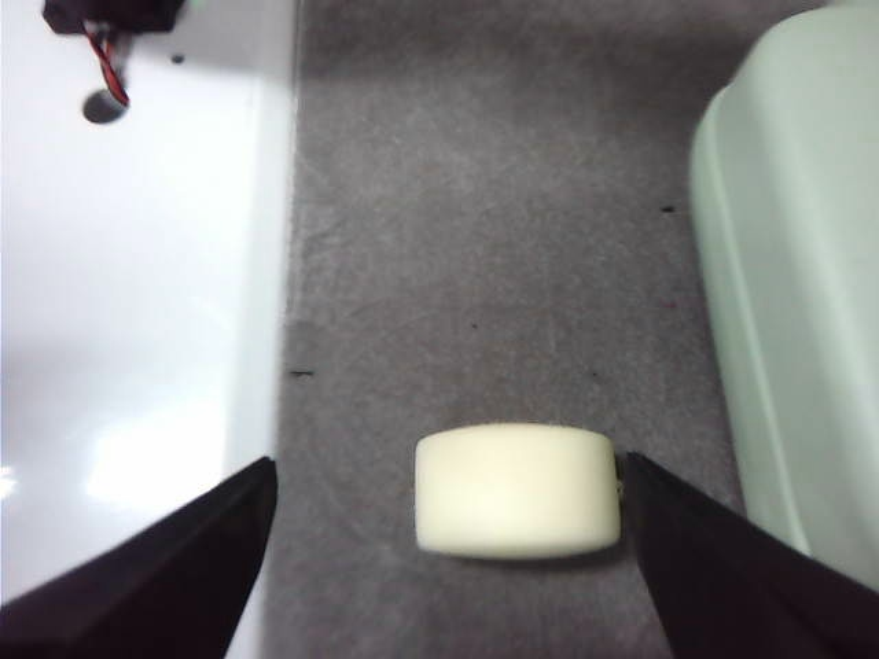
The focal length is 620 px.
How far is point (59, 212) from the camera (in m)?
0.25
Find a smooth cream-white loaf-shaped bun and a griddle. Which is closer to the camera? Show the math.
Smooth cream-white loaf-shaped bun: pixel (515, 489), depth ≈ 17.5 cm
Griddle: pixel (804, 275), depth ≈ 14.7 cm
Depths: 14.7 < 17.5
Closer: griddle
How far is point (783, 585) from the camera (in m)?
0.08
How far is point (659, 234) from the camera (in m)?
0.24
